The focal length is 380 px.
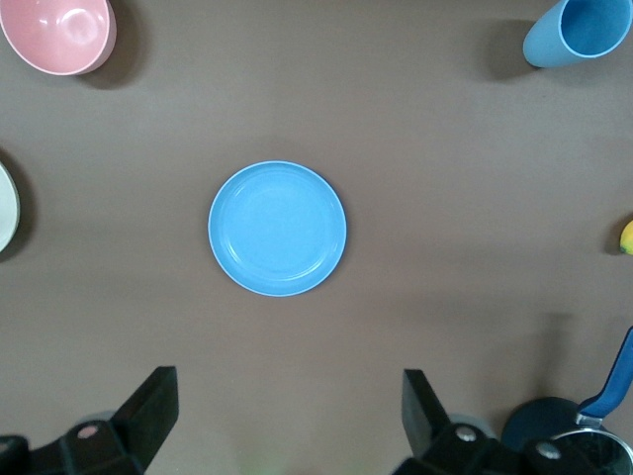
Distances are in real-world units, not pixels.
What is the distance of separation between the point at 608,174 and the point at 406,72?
326 millimetres

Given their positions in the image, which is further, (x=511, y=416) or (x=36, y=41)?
(x=511, y=416)

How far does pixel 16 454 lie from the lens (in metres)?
0.097

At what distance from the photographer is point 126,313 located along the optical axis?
23.75 inches

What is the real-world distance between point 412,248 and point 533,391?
12.45 inches

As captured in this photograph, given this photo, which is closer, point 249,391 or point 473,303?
point 473,303

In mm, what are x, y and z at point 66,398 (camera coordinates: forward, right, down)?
(639, -425, 269)

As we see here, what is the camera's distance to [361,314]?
595 mm

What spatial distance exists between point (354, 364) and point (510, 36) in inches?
20.65

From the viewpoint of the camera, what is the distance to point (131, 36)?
518 mm

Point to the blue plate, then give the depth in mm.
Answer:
(277, 229), 566 mm

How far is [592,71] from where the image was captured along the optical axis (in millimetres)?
514

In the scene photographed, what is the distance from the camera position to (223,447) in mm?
653

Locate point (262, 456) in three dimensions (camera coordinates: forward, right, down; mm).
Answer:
(655, -97, 375)

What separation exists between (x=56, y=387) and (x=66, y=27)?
0.557 m

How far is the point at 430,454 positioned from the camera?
0.095 m

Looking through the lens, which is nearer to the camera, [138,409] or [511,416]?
[138,409]

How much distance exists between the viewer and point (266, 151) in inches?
21.54
